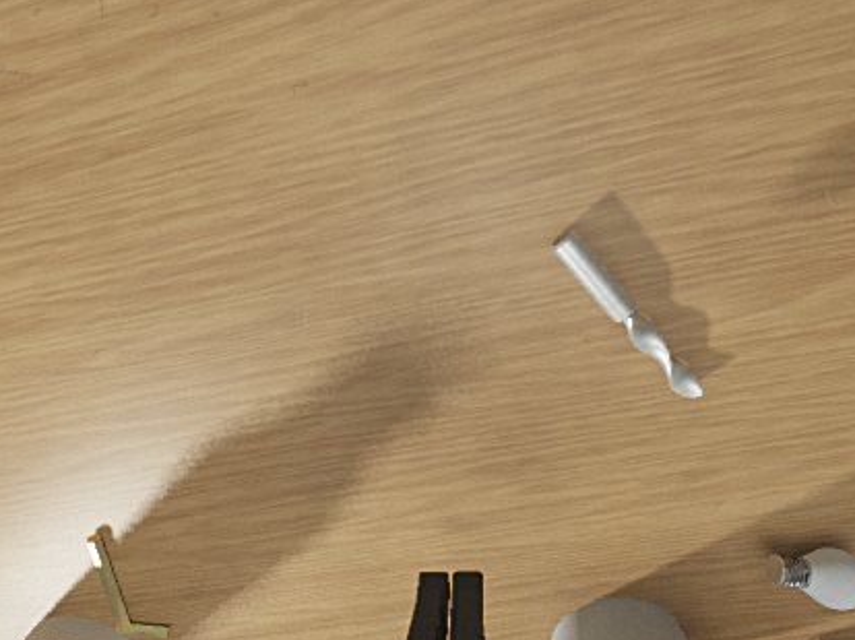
* **the drill bit lateral offset from jaws:** Right by 2.0 in
* **the drill bit distance along gripper axis:** 2.2 in
* **offset to the hex key, gripper frame:** Left by 6.4 in, down by 3.6 in and forward by 2.4 in
* **the point at <366, 166> horizontal offset from tool tip:** Left by 1.0 in
* **tool-frame move to the point at <750, 178>:** Right by 3.3 in, up by 3.6 in and forward by 2.6 in
* **the bulb distance along gripper axis:** 1.7 in
* **the bulb left/right of gripper:** Right
* **sensor-to-point at <366, 166> distance:** 5.8 in
